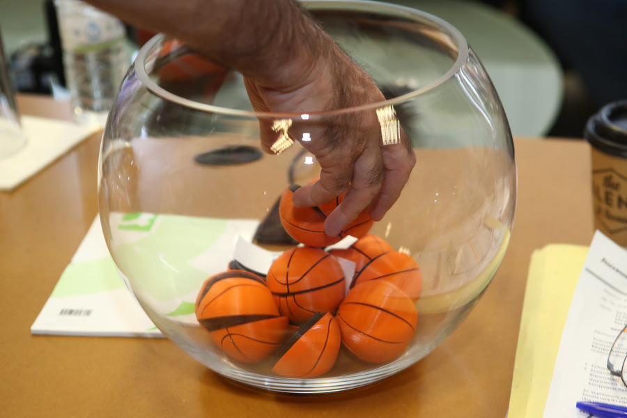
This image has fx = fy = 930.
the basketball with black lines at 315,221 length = 2.6 inches
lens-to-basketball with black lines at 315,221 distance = 26.4 inches
